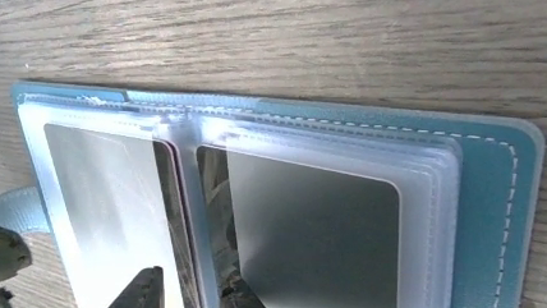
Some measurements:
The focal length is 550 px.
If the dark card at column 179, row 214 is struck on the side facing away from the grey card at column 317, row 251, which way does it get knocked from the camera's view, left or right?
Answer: right
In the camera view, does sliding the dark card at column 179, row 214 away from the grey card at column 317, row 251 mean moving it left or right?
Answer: left
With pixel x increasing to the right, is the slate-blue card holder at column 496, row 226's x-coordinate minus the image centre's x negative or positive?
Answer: positive
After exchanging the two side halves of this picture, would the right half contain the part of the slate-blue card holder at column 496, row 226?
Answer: no
